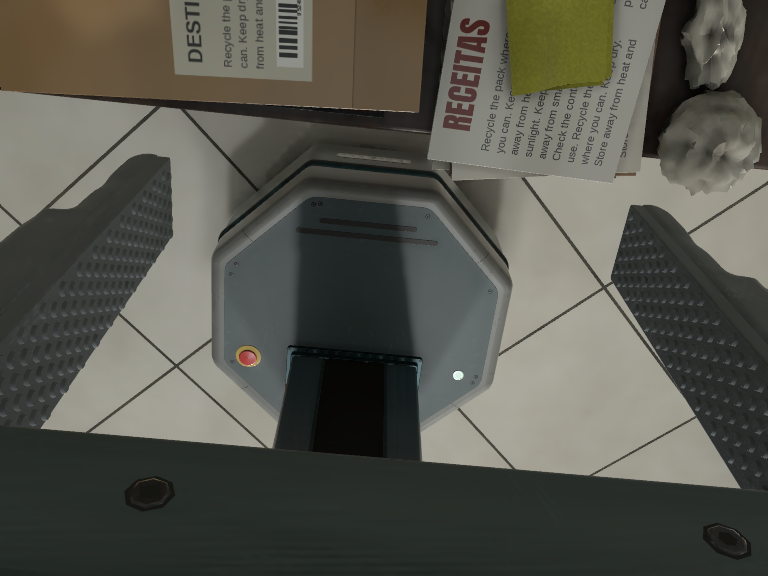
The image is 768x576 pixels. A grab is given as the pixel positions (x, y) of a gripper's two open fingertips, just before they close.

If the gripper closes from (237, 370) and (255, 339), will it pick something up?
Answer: Yes

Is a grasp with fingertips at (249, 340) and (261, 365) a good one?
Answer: No

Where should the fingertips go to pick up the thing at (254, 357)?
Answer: [[233, 351], [263, 360]]

